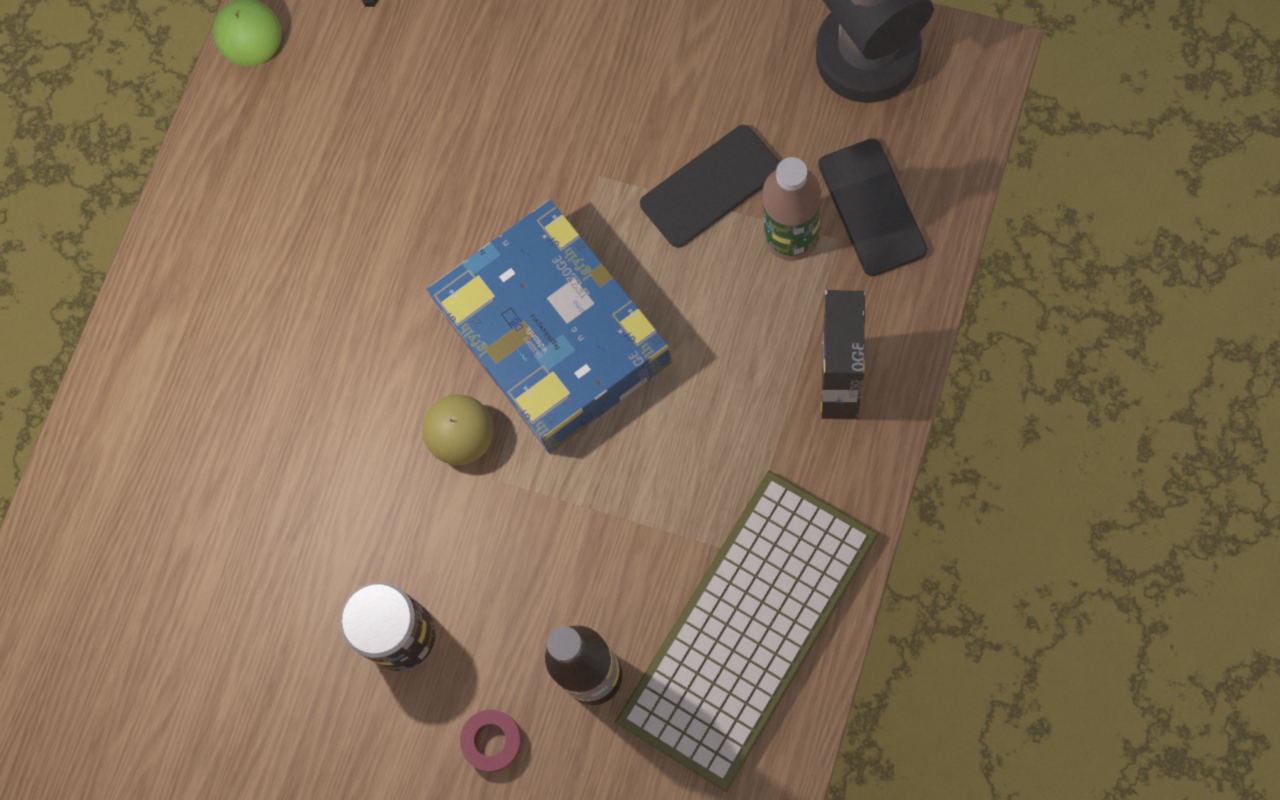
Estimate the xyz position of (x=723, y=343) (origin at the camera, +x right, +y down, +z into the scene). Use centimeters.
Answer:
(8.9, -6.0, 180.4)

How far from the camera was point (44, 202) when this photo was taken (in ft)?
9.028

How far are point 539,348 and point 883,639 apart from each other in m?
0.913

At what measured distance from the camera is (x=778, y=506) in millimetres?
1734

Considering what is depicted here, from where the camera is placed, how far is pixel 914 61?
1.840m

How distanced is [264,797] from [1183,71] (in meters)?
1.790

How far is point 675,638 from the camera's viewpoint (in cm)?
170.8

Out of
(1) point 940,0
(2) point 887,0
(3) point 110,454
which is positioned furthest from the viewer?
(1) point 940,0

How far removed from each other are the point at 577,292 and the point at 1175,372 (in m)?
1.138

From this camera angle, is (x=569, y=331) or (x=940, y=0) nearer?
(x=569, y=331)

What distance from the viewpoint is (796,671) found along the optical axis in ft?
5.544

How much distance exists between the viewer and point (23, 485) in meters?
1.829

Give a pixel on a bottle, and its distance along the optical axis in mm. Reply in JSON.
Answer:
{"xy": [791, 210], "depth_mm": 1702}

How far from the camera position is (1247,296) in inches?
99.80

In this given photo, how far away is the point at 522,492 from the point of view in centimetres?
177.9

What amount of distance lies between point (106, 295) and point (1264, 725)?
164.0 centimetres

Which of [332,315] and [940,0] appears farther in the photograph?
[940,0]

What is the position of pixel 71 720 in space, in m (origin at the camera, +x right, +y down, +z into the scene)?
(-0.587, 0.331, 1.752)
